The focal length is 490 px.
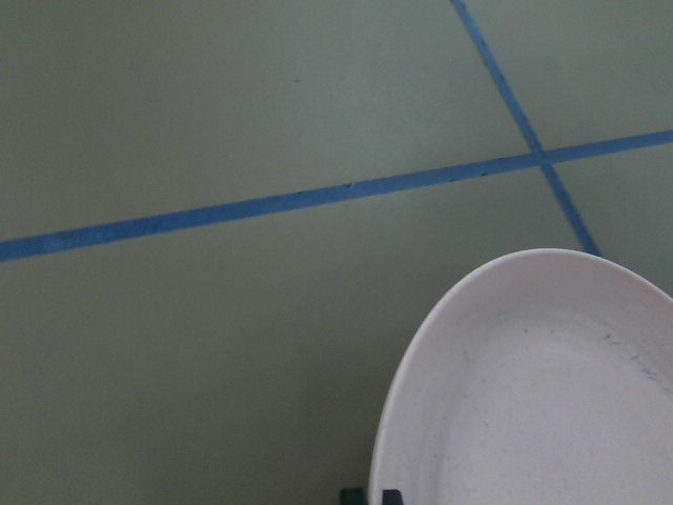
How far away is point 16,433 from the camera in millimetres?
211

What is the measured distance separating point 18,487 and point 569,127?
41.8 centimetres

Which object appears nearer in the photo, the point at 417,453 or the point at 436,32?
the point at 417,453

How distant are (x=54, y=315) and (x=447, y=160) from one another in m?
0.256

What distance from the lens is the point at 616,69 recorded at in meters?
0.439

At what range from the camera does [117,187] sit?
27.0cm

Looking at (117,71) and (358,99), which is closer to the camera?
(117,71)

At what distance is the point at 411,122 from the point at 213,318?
0.646 ft

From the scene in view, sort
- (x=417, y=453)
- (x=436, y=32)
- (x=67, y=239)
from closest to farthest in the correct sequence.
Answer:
(x=417, y=453), (x=67, y=239), (x=436, y=32)

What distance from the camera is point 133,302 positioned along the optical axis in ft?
0.806

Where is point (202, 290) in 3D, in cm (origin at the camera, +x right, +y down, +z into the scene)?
(-7.1, 1.9, 25.7)

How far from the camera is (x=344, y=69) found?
0.353m

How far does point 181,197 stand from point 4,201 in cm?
8.7

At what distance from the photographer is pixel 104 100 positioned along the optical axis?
0.292 m

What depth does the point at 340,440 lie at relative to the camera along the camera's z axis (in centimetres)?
24.2

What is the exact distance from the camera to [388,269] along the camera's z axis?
0.292m

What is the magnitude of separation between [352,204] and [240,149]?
77 millimetres

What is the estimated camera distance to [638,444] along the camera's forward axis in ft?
0.776

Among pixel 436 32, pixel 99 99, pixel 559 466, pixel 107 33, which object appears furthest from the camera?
pixel 436 32

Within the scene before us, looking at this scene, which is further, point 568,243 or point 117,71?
point 568,243

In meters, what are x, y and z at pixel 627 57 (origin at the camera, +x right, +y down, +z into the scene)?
(0.269, -0.184, 0.452)

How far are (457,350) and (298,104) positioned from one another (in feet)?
0.651

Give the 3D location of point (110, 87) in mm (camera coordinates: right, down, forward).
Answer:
(-137, -102, 297)
